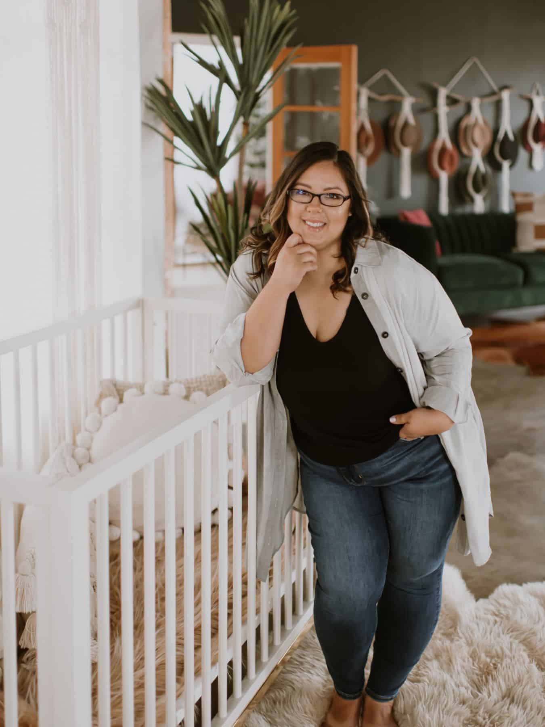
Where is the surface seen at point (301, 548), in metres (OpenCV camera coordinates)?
(0.07, 0.47, 1.96)

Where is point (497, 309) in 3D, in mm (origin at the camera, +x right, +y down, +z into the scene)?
(1714, -414, 5918)

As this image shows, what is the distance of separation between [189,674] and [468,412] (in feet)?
2.36

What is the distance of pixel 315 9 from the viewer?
6.00 meters

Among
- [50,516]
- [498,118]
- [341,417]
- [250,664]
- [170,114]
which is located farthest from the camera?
[498,118]

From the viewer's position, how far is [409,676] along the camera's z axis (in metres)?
1.86

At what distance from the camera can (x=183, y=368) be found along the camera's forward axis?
322cm

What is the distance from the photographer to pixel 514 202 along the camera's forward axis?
665 cm

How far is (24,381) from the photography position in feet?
7.48

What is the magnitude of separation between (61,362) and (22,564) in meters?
0.74

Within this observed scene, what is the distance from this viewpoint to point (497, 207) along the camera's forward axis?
7031 mm

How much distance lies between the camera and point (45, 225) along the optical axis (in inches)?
90.2

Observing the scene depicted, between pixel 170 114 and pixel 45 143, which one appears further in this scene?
pixel 170 114

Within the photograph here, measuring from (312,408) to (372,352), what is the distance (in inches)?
6.2

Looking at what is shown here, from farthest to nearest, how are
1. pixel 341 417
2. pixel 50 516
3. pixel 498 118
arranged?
pixel 498 118, pixel 341 417, pixel 50 516

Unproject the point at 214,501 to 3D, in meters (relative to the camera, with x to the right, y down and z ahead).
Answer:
(-0.16, 0.39, 2.19)

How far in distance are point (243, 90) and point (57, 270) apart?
3.66ft

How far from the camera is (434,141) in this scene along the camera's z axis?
666cm

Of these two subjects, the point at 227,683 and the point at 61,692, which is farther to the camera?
the point at 227,683

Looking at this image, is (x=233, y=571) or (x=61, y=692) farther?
(x=233, y=571)

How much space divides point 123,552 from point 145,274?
181cm

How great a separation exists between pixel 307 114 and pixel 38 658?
4.46 metres

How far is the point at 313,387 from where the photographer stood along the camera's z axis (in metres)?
1.44
